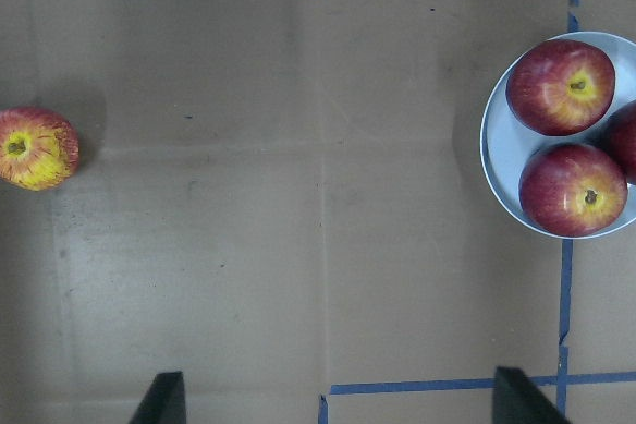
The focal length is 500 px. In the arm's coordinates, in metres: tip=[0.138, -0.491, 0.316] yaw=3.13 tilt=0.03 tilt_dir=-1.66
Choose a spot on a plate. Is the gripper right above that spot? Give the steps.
Plate: at (508, 142)
Spot straight below the gripper: (312, 239)
Gap right in the image ≈ 0.181 m
Gap up in the image ≈ 0.088 m
Image right, in the arm's axes = (cos(yaw), sin(yaw)) = (cos(3.13), sin(3.13)) = (-1.000, 0.012)
Image up, in the arm's axes = (-sin(yaw), cos(yaw)) = (-0.012, -1.000)
Move = gap right × image right + gap up × image up = 0.181 × (-1.000, 0.012) + 0.088 × (-0.012, -1.000) = (-0.182, -0.086) m
Target = tip + move = (0.138, -0.491) + (-0.182, -0.086) = (-0.044, -0.577) m
Length of the move = √((-0.182)² + (-0.086)²) = 0.201 m
Lined up (within 0.02 m)? 0.201 ≥ 0.02, so no
